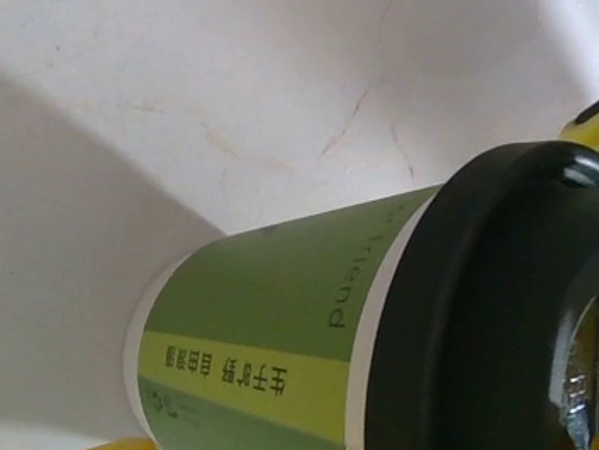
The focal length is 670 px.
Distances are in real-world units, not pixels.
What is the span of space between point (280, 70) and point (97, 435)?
0.118 m

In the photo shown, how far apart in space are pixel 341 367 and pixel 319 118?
0.445 feet

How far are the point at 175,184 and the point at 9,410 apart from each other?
69 mm

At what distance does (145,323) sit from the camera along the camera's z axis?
17.1 cm

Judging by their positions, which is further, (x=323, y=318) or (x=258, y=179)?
(x=258, y=179)

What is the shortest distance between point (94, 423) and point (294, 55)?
4.87 inches

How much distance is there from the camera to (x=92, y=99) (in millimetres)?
173

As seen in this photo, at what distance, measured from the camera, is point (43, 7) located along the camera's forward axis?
16.6 centimetres

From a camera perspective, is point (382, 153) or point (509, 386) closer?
point (509, 386)

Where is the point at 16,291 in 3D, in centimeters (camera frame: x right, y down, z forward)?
(-6.5, 1.5, 15.9)

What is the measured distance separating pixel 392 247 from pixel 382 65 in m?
0.151

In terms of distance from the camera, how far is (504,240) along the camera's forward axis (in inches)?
3.66

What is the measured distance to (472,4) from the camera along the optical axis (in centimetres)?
28.0

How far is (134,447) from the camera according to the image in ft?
0.292

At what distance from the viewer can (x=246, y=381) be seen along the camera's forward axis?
0.400ft

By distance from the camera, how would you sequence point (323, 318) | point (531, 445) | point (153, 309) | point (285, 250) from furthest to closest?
1. point (153, 309)
2. point (285, 250)
3. point (323, 318)
4. point (531, 445)

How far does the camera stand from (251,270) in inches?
5.53

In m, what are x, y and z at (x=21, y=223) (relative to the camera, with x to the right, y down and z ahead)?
(-0.064, 0.000, 0.161)

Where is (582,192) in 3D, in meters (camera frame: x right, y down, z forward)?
(0.044, -0.005, 0.101)

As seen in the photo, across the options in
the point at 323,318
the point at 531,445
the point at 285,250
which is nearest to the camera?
the point at 531,445

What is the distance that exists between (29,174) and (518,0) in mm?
238

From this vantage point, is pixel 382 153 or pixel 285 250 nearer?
pixel 285 250

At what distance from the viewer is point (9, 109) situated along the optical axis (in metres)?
0.160
